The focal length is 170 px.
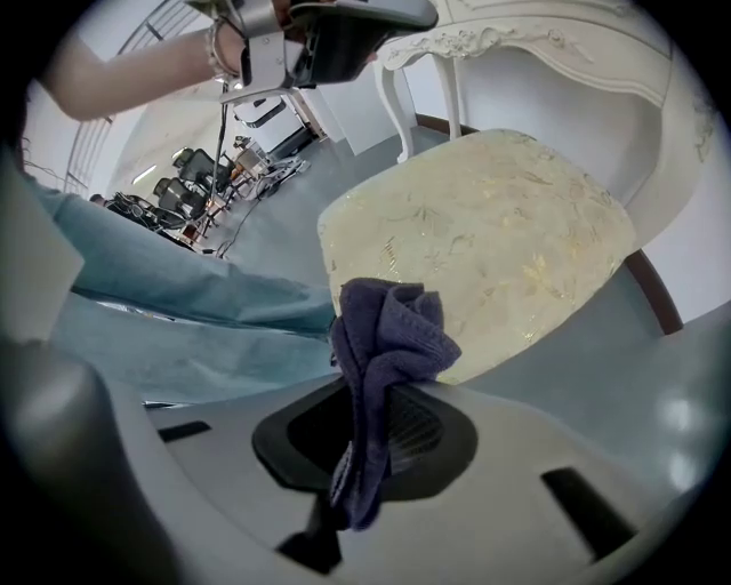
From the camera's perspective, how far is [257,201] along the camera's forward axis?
1.65 metres

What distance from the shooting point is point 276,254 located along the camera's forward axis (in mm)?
1015

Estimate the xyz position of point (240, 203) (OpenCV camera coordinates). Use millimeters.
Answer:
(-1846, -1212, 2016)

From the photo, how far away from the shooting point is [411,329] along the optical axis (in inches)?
3.64

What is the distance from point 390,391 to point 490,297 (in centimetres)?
8.5

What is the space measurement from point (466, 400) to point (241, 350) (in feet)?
1.32

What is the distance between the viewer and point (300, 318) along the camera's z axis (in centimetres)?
50.2

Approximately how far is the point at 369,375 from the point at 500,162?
23.7 cm

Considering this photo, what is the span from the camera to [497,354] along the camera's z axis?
85 mm

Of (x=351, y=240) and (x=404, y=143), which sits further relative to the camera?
(x=404, y=143)

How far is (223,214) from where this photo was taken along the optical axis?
2.32 meters

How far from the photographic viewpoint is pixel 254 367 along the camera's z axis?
1.018 ft

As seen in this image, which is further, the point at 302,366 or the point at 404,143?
the point at 404,143

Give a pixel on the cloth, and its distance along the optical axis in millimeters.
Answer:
(383, 337), 94 millimeters

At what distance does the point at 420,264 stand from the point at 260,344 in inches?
15.38

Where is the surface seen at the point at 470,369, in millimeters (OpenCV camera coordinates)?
(63, 51, 91)

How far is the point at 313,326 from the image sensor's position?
1.742 ft

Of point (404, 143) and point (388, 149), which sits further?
point (388, 149)
